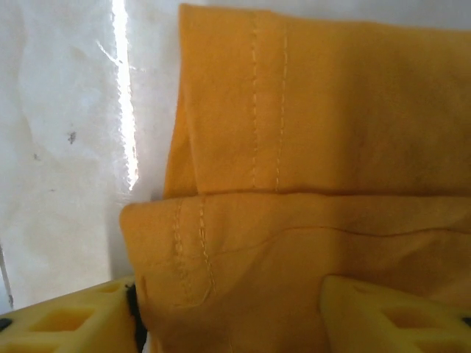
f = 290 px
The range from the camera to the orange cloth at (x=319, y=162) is 7.4 cm.
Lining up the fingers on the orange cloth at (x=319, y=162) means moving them 2.1 cm right and 4.4 cm up.
